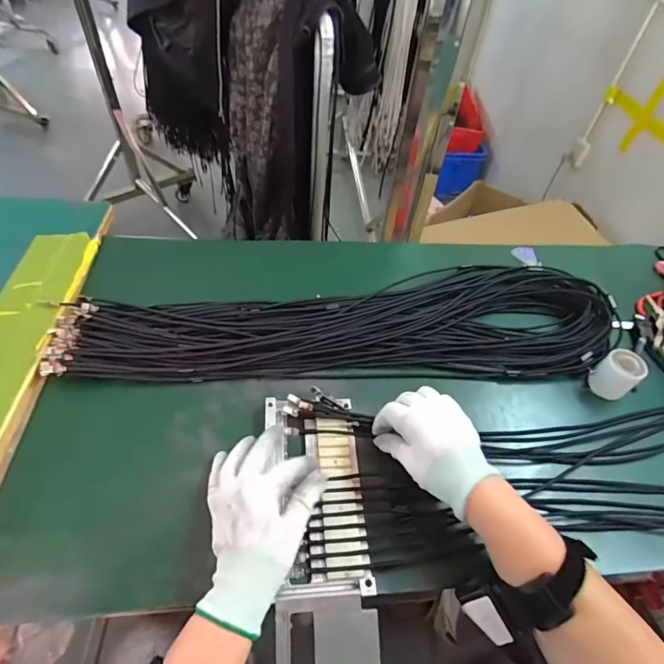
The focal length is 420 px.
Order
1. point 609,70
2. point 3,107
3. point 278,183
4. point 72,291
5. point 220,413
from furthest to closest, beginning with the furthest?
1. point 3,107
2. point 609,70
3. point 278,183
4. point 72,291
5. point 220,413

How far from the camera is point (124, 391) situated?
490 mm

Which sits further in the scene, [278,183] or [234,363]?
[278,183]

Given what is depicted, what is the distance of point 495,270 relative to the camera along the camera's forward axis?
66.8 cm

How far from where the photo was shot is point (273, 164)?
3.166 feet

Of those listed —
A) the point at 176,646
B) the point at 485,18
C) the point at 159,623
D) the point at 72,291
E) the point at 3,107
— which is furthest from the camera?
the point at 3,107

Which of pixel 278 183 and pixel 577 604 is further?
pixel 278 183

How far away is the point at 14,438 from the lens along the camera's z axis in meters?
0.442

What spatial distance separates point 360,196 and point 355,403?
1210mm

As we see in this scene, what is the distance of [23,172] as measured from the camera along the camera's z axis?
2.224m

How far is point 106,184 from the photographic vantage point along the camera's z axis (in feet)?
5.620

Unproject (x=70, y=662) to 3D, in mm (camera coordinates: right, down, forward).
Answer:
(-420, 531, 681)

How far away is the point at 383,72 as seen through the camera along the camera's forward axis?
3.378ft

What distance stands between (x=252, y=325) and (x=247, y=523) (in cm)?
26.1

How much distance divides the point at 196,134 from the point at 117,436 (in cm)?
147.8

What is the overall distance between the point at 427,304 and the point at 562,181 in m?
1.269

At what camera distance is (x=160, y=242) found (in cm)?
66.6

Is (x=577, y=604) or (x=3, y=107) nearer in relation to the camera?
(x=577, y=604)

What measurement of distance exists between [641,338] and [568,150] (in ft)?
3.882

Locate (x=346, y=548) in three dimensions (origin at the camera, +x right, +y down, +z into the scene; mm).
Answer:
(14, 206, 405)

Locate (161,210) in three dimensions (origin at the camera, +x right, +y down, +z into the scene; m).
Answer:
(-0.647, -0.461, 1.613)

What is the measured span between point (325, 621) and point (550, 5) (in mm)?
2037

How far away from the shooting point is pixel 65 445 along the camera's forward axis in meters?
0.448
